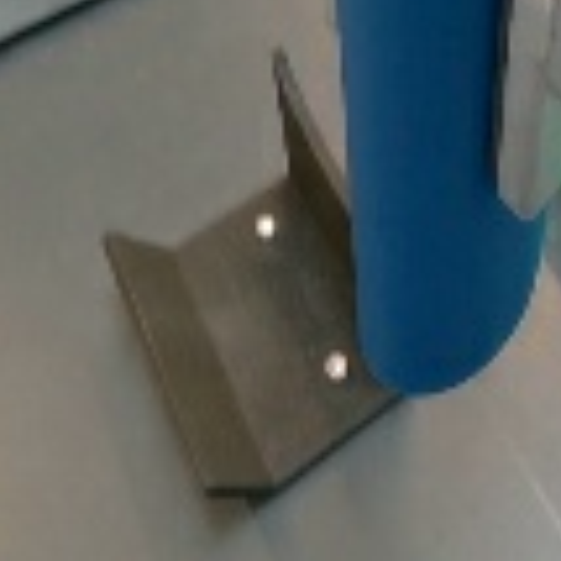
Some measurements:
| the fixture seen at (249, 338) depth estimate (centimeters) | 41 |
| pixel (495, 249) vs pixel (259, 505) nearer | pixel (495, 249) |
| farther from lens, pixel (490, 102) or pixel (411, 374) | pixel (411, 374) |
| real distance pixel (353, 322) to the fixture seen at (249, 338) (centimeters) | 5 |
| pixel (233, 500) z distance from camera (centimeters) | 38 |
